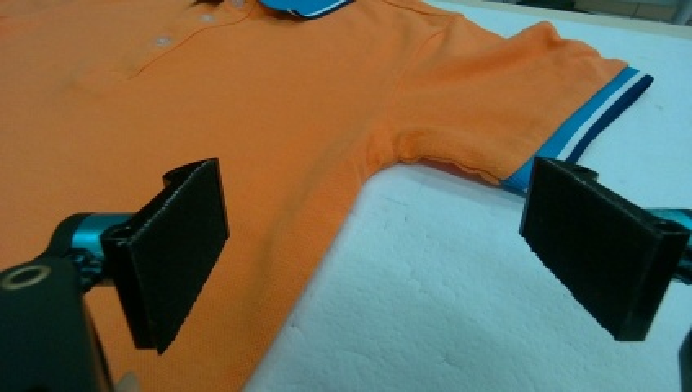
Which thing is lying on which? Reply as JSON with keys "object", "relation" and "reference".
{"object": "orange shirt", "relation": "on", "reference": "white table"}
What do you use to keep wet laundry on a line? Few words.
Clothes pegs
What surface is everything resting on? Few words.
A white tabletop
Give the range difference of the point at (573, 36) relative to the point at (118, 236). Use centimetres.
21.1 centimeters
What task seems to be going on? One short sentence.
A gripper seems to be about to handle or fold a polo shirt.
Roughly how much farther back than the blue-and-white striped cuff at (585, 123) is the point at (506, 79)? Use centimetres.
3.3 centimeters
